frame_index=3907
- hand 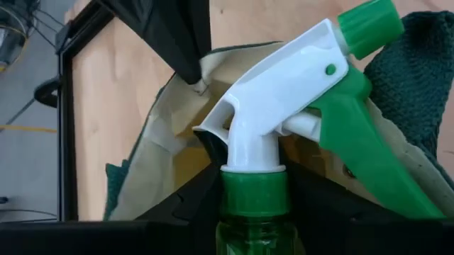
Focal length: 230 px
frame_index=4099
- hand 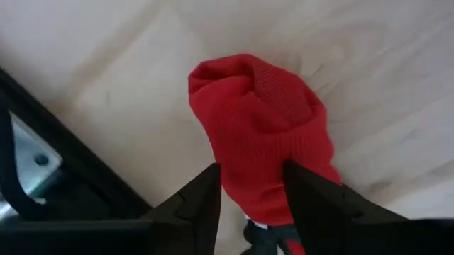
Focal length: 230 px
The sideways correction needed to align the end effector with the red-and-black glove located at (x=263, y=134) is 5 mm to the right.
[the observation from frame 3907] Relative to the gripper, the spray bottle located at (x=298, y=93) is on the right.
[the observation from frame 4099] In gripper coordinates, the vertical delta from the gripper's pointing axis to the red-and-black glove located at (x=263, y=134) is 17 mm up.
